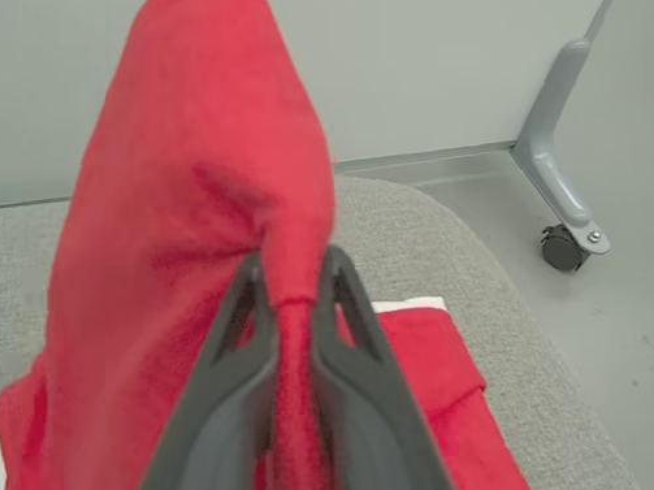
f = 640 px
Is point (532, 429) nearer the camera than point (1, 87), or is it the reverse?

point (532, 429)

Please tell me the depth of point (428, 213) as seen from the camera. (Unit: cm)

~40.7 cm

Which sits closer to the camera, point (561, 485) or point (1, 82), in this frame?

point (561, 485)

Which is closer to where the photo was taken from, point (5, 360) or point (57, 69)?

point (5, 360)

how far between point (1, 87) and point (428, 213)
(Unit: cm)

~41.2 cm

